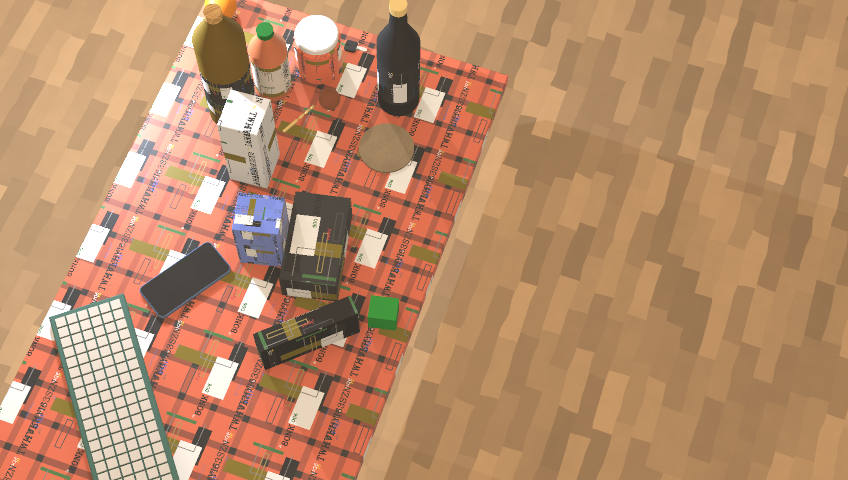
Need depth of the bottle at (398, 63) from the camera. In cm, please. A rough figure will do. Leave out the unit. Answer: 235
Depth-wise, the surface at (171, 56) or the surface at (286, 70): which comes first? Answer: surface at (286, 70)
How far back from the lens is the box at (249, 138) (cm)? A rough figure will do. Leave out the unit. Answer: 228
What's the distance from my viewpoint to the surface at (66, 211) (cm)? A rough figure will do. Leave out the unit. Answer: 327
